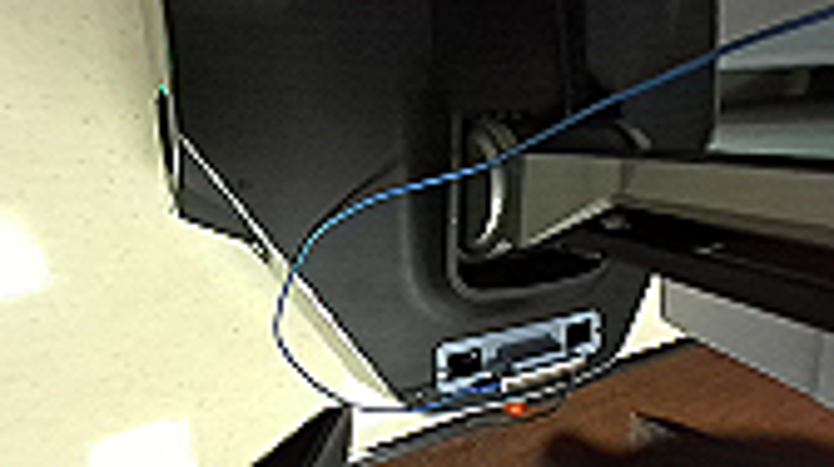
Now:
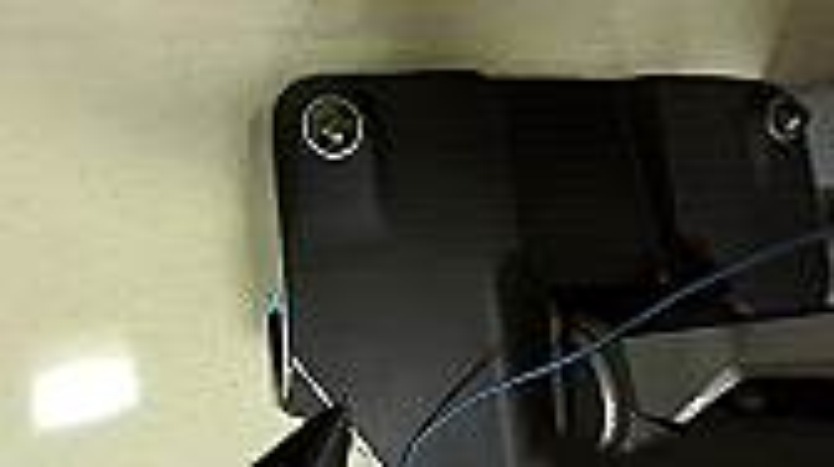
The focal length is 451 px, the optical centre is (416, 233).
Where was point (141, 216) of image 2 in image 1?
out of view
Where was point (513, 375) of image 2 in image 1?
[416, 179]
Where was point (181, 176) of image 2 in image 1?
out of view
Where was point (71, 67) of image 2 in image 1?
out of view
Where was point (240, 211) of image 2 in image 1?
[127, 18]
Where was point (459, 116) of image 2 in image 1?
out of view
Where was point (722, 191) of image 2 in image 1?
[634, 25]
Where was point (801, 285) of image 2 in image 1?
[687, 127]
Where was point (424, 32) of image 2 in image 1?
out of view
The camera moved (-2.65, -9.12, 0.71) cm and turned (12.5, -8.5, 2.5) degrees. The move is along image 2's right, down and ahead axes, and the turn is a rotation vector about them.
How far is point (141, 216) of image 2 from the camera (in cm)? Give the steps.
Same point in image 1: out of view, so can't triangulate
Estimated depth: about 62.4 cm
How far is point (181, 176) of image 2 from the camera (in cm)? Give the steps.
Same point in image 1: out of view, so can't triangulate
Estimated depth: about 63.8 cm
